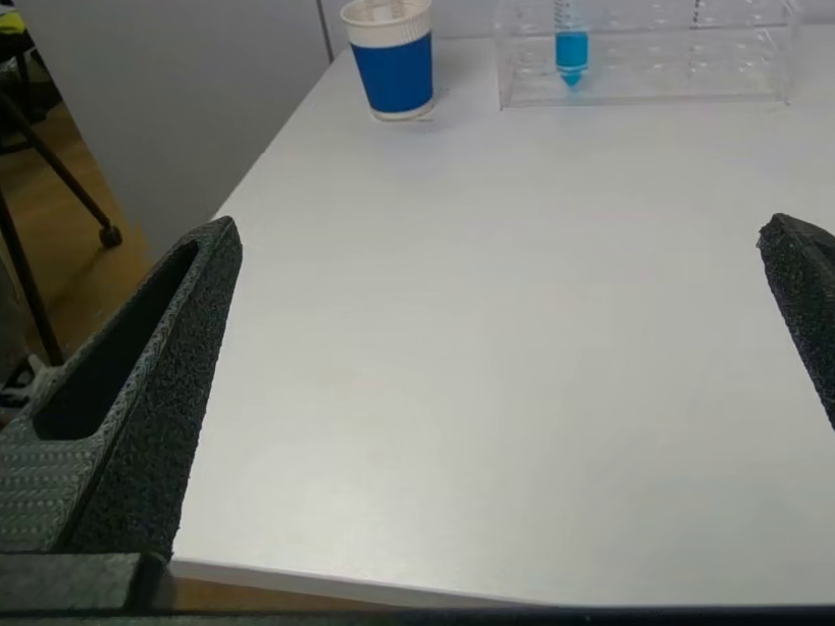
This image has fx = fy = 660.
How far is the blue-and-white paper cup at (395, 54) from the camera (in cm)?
57.2
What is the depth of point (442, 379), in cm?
35.0
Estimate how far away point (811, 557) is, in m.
0.257
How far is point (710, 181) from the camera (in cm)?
47.3
